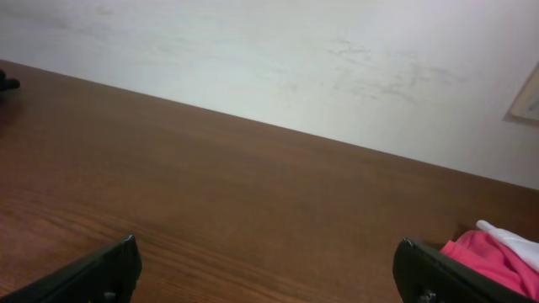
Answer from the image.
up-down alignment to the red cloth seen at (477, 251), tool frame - 19.1 centimetres down
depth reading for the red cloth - 34.8 centimetres
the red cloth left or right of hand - Right
